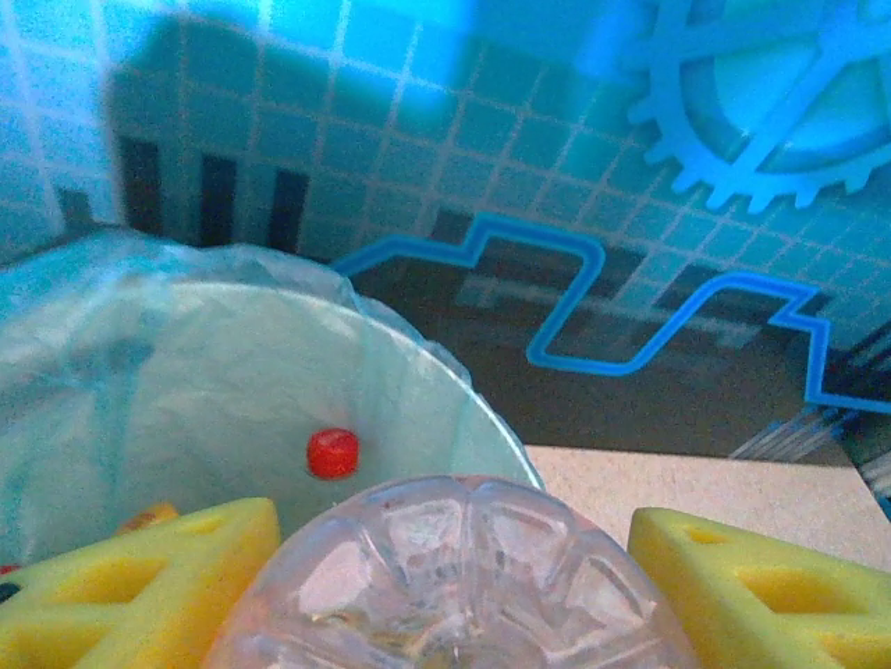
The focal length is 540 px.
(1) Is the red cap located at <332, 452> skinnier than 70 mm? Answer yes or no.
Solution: yes
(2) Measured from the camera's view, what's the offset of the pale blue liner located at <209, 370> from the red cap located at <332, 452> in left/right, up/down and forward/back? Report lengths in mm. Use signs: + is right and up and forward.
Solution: (-60, 49, -26)
